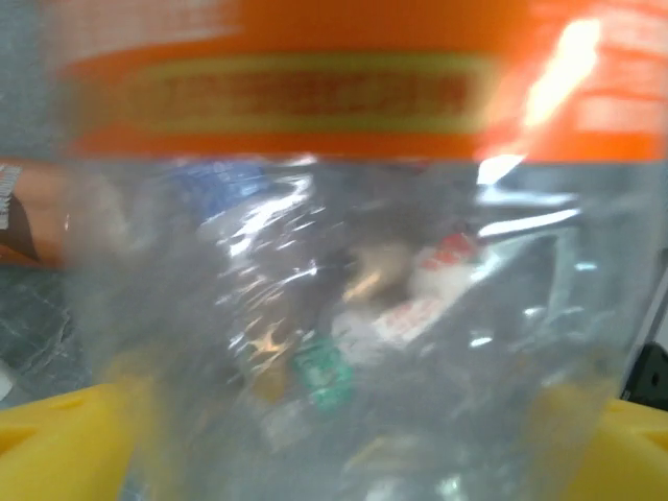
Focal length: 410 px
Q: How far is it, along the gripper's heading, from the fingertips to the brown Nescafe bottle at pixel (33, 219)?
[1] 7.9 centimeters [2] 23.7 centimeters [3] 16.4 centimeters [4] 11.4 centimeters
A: [4]
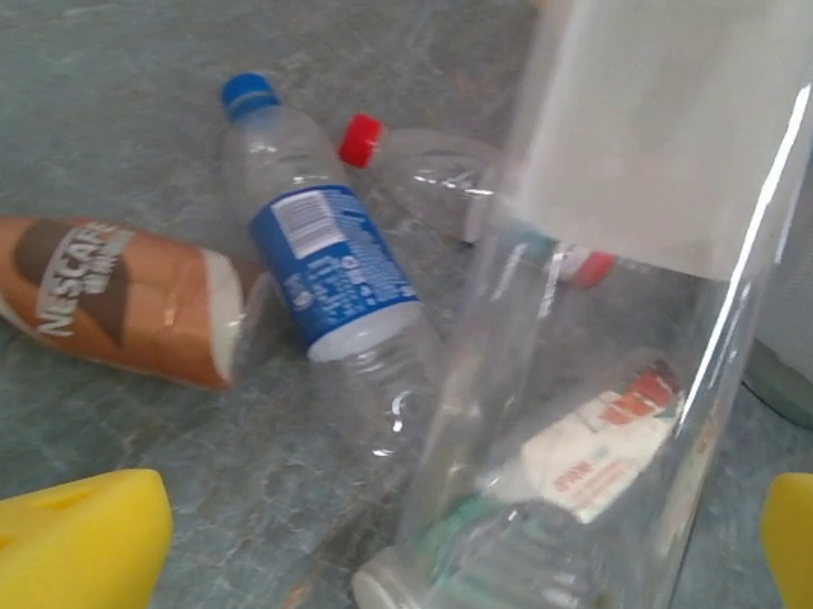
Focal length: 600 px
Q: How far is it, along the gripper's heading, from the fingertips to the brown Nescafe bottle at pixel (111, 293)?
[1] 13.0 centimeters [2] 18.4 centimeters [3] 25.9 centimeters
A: [1]
